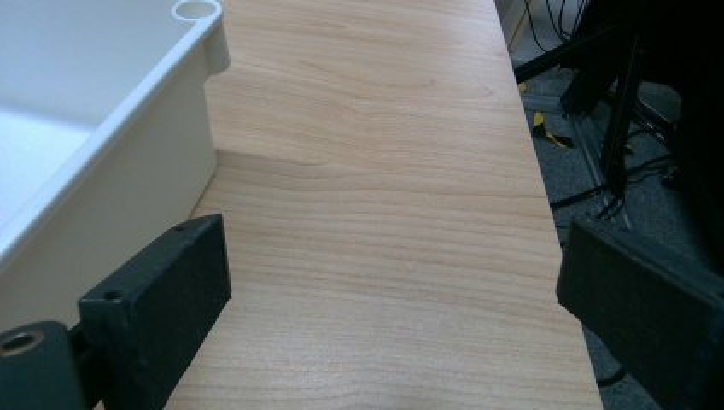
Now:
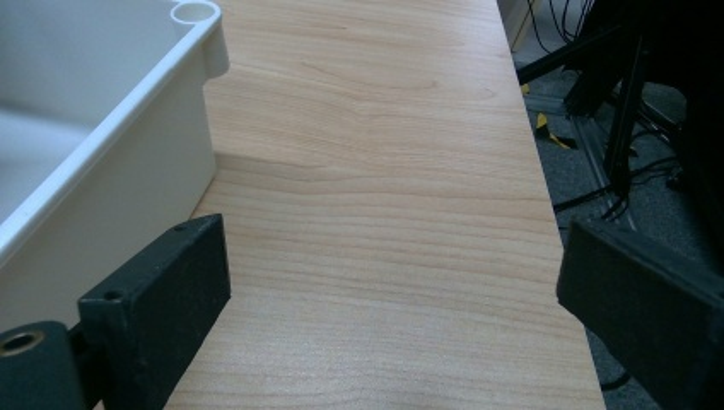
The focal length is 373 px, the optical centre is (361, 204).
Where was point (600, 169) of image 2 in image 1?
[596, 168]
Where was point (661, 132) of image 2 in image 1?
[656, 130]
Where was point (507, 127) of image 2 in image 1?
[505, 125]
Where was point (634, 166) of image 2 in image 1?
[630, 164]
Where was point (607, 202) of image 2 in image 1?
[602, 200]
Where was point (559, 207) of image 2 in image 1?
[555, 205]
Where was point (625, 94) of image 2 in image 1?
[621, 93]
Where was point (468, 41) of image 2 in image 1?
[466, 40]
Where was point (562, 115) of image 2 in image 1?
[559, 113]
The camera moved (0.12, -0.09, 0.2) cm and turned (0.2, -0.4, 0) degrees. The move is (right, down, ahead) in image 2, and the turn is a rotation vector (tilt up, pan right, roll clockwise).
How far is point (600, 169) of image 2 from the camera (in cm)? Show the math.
Same point in image 1: (596, 168)
Lens distortion: small
Without the rotation = (596, 168) rotated by (-0.2, 0.4, 0) degrees = (600, 169)
Parallax in x = 600 - 600 = 0 px, too small to triangulate
Estimated depth ≈ 115.9 cm
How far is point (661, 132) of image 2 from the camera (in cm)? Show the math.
Same point in image 1: (656, 130)
Lens distortion: small
Without the rotation = (656, 130) rotated by (-0.2, 0.4, 0) degrees = (660, 131)
Parallax in x = 660 - 661 = -1 px, too small to triangulate
Estimated depth ≈ 119.7 cm
